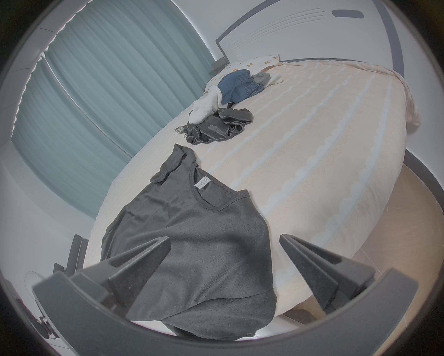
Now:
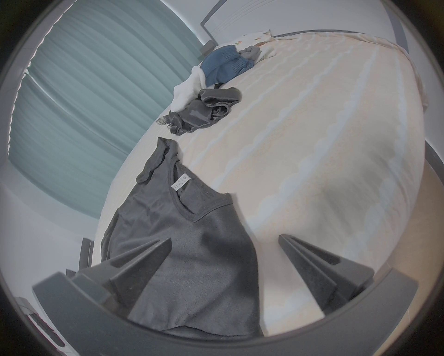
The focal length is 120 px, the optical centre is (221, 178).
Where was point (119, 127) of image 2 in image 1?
[127, 129]
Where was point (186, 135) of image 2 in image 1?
[203, 145]
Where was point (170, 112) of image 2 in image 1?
[188, 123]
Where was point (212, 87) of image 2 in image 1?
[226, 105]
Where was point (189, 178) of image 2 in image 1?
[209, 180]
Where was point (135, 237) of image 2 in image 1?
[149, 230]
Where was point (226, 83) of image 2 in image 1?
[238, 103]
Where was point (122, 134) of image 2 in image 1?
[128, 137]
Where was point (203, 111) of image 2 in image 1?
[222, 127]
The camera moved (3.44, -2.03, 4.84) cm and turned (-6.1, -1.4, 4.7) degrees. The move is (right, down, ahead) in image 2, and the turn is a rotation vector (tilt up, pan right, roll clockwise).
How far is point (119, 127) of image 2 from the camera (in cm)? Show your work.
Match in image 1: (127, 129)
Lens distortion: too large to triangulate
Estimated depth ≈ 112.9 cm
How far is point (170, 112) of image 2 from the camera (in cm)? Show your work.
Match in image 1: (188, 123)
Lens distortion: too large to triangulate
Estimated depth ≈ 32.5 cm
